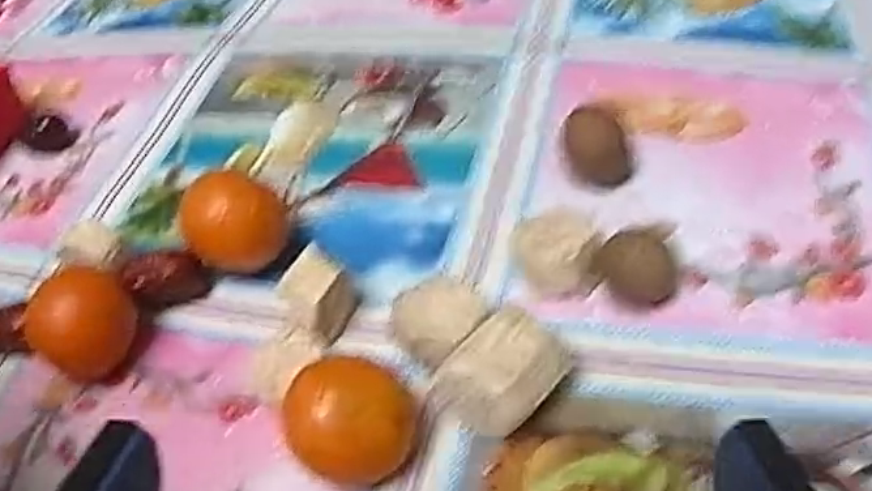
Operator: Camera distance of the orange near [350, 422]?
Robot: 180 mm
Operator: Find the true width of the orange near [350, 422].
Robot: 32 mm
